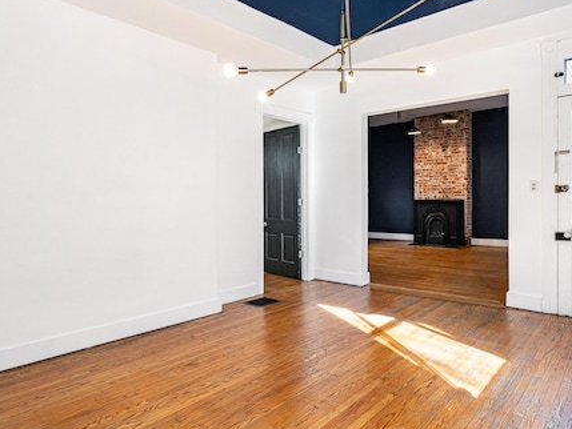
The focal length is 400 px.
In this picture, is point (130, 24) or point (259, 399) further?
point (130, 24)

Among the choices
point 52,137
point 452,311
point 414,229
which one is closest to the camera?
point 52,137

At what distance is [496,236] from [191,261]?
7.94 meters

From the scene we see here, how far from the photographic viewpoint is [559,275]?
3.94 metres

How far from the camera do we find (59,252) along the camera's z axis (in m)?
3.45

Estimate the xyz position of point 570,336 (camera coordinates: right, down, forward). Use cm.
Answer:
(254, 109, 337)

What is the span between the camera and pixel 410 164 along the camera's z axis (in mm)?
10579

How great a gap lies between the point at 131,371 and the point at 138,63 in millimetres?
2772

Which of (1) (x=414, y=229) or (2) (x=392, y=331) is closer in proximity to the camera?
(2) (x=392, y=331)

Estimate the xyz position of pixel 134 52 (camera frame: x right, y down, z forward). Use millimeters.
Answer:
(-1437, -1552, 3884)

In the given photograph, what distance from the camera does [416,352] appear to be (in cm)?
318

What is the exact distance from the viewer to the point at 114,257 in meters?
3.79

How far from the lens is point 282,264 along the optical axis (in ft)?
21.3

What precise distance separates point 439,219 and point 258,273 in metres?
6.06

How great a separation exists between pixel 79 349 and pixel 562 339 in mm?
4174

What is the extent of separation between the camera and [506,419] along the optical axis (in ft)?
7.11

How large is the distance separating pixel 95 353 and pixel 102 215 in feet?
3.88

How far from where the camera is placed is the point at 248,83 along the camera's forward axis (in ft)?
17.0

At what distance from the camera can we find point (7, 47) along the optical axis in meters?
3.18

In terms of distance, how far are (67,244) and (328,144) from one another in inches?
148

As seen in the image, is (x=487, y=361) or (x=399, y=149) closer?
(x=487, y=361)

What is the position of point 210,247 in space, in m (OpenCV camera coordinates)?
(-0.84, 0.36, 4.57)

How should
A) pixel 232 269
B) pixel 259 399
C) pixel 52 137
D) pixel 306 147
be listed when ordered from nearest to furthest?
1. pixel 259 399
2. pixel 52 137
3. pixel 232 269
4. pixel 306 147
